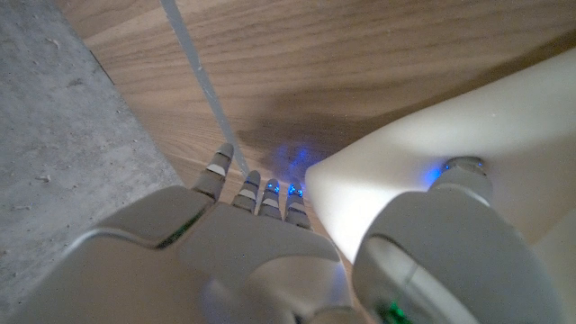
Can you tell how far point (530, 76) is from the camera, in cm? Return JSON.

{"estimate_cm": 7.9}

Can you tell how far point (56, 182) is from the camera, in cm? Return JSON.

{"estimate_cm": 28.2}

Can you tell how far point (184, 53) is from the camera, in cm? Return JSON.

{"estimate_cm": 18.8}

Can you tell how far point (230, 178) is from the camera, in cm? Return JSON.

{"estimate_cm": 28.9}

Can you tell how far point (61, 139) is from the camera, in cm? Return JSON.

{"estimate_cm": 27.8}

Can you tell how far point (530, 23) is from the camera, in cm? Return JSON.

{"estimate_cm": 7.5}

